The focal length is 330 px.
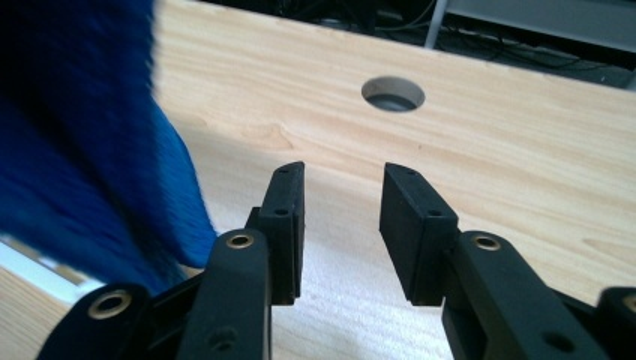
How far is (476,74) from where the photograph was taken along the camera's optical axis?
0.911 ft

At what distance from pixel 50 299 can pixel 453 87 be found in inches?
11.44

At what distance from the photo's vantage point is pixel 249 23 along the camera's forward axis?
13.36 inches

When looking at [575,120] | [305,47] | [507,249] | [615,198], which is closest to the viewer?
[507,249]

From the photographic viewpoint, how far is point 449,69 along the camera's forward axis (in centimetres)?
28.2

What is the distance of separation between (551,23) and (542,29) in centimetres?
3.1

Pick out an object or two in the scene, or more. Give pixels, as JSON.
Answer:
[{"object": "cloth", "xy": [74, 150]}]

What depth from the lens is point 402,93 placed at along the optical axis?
10.41 inches

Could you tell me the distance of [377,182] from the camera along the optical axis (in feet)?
0.647

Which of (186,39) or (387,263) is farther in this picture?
(186,39)

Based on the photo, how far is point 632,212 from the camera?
0.608 feet

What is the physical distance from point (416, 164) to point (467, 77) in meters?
0.121

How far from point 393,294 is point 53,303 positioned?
0.509 ft

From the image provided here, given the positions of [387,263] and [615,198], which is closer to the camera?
[387,263]

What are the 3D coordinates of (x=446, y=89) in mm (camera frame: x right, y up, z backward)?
(104, 73, -263)

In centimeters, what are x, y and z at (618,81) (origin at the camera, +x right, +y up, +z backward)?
(132.8, 43.2, -142.9)

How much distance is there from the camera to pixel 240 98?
0.830ft

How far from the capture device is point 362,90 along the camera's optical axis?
0.264 meters
